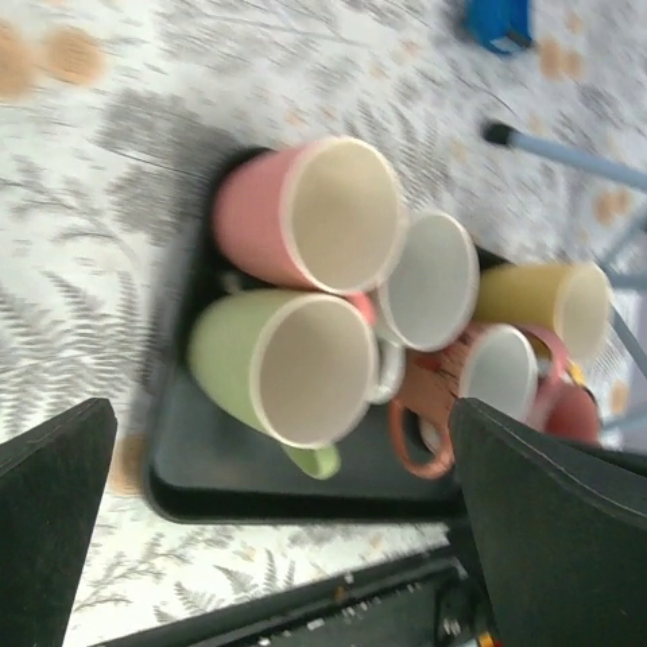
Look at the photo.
<question>With sorted(objs, key=lambda o: -o.x), would the black tray @ (221, 475) appear before or after a detection at the image's centre column? Return JSON.</question>
<answer>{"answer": "after"}</answer>
<question>Trimming the picture strip by strip from its bottom, does the green mug @ (245, 343) survive longer than the pink mug @ (309, 214)? Return JSON.</question>
<answer>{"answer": "no"}</answer>
<question>Which is nearer to bumping into the bottom border of the picture: the green mug @ (245, 343) or the pink mug @ (309, 214)? Return JSON.</question>
<answer>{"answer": "the green mug"}</answer>
